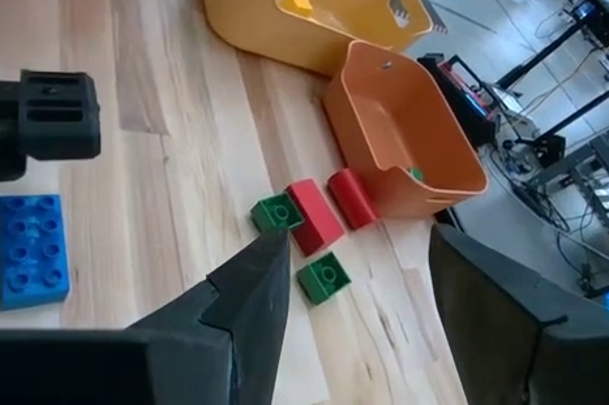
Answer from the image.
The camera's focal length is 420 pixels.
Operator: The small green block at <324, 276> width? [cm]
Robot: approx. 3.8 cm
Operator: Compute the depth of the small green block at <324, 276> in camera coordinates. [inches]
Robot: approx. 13.7 in
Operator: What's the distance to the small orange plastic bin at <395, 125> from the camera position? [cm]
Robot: approx. 57.6 cm
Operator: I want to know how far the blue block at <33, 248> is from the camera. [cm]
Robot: approx. 24.2 cm
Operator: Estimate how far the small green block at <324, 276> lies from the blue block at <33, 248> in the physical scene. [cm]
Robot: approx. 20.4 cm
